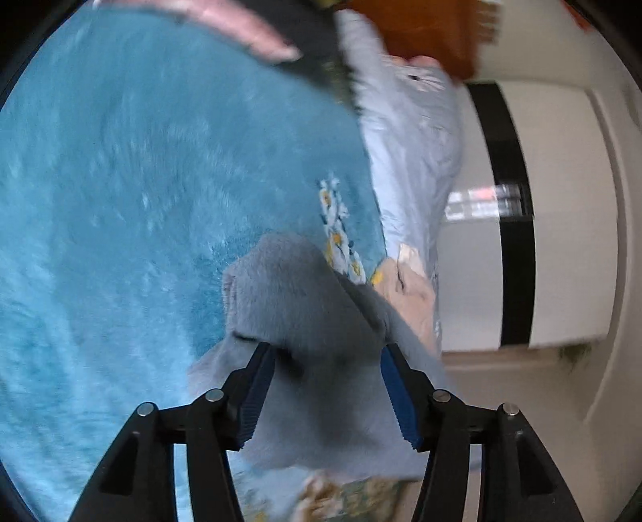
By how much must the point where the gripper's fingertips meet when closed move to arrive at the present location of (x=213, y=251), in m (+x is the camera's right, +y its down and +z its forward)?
(-0.082, -0.058, 0.040)

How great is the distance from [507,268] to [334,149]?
1.72 meters

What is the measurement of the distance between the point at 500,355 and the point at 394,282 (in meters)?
3.60

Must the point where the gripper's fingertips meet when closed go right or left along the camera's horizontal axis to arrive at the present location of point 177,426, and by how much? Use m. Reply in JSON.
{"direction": "left", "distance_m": 0.049}

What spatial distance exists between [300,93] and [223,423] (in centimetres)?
40.2

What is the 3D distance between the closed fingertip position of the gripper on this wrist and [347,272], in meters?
0.26

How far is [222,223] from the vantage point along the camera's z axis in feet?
0.58

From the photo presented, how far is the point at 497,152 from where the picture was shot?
4.046ft

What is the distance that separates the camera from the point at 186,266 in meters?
0.15

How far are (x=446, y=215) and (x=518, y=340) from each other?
1.20 meters

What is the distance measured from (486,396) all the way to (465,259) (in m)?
2.13

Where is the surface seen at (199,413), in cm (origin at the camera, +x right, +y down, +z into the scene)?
(-3.9, 4.1, 6.2)

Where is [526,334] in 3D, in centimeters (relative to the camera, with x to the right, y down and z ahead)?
(165.3, 41.6, 148.2)

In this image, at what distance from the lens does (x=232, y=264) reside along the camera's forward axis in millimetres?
182

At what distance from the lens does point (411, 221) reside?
2.078 feet

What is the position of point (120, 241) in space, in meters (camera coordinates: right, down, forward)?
(-0.118, -0.024, 0.106)

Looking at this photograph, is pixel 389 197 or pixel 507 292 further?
pixel 507 292

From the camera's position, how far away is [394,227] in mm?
586

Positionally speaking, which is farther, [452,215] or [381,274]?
[452,215]

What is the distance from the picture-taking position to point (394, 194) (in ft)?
1.85

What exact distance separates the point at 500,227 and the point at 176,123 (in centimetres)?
189.0

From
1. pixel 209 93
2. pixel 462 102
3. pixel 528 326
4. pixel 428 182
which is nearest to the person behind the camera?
pixel 209 93

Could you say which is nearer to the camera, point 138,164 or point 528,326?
point 138,164

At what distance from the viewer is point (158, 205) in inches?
5.05

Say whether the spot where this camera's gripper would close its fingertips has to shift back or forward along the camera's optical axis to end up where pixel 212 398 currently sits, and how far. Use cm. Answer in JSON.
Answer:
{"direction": "back", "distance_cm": 6.0}

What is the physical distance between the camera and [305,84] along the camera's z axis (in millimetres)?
305

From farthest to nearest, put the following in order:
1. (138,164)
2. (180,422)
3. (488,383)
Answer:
(488,383)
(138,164)
(180,422)
